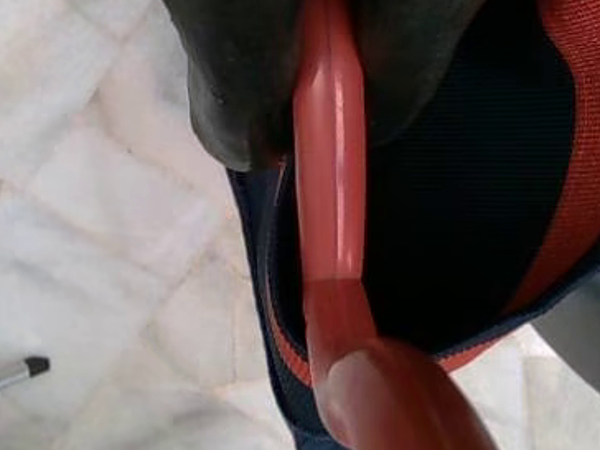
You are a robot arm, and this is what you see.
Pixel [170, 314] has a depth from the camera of 95.9 cm.
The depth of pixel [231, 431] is 102.3 cm.
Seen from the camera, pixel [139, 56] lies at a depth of 83.1 cm.
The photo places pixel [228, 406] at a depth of 100.7 cm.
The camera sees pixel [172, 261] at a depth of 92.9 cm.
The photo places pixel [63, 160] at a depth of 88.8 cm.
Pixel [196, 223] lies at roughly 90.6 cm from the camera.
